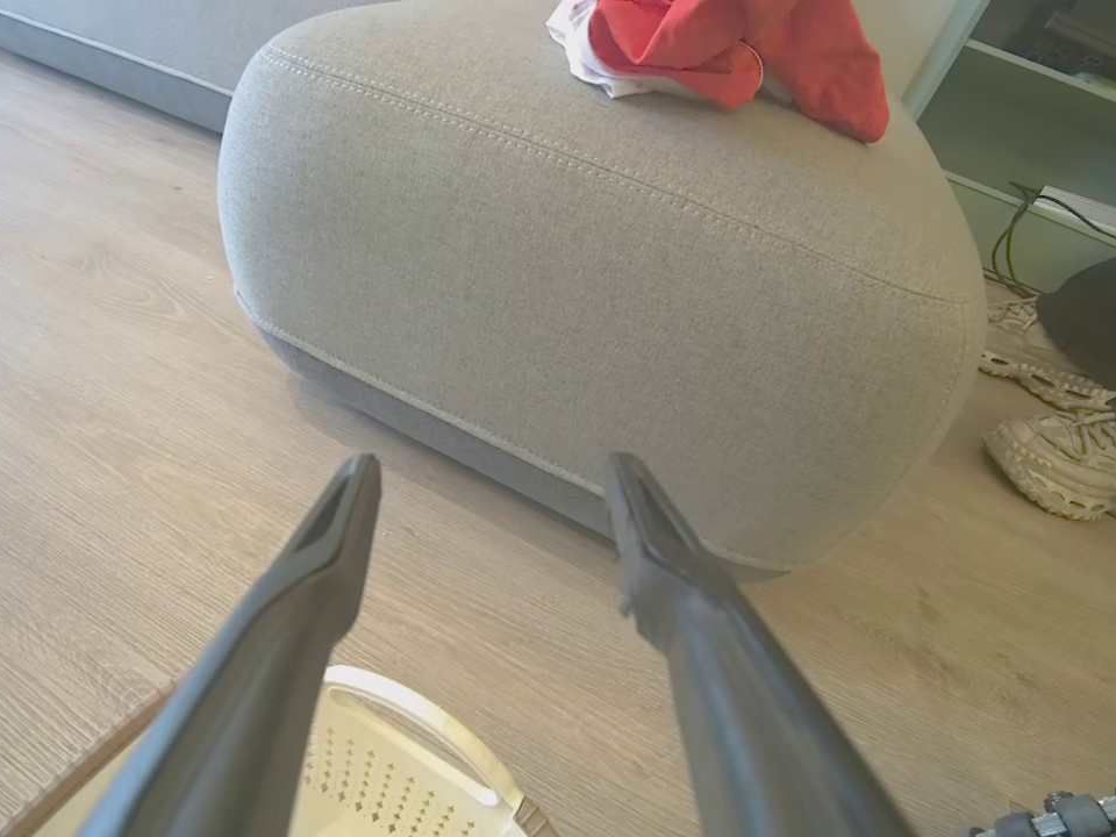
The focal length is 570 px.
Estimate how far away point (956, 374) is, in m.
0.331
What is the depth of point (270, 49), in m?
0.402
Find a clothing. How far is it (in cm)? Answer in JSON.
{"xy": [1114, 303], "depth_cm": 82.1}
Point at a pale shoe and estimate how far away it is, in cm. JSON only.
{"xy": [1063, 455], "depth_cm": 73.1}
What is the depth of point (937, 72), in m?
1.227
